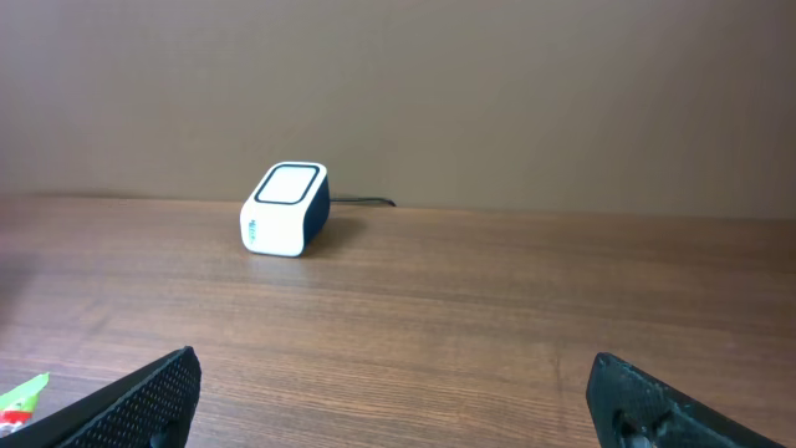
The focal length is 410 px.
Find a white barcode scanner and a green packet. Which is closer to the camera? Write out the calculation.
White barcode scanner: pixel (286, 207), depth ≈ 50.1 cm
Green packet: pixel (20, 400), depth ≈ 28.2 cm
Compare the depths: 28.2 < 50.1
Closer to the camera: green packet
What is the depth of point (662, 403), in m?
0.070
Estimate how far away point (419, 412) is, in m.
0.297
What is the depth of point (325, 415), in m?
0.299
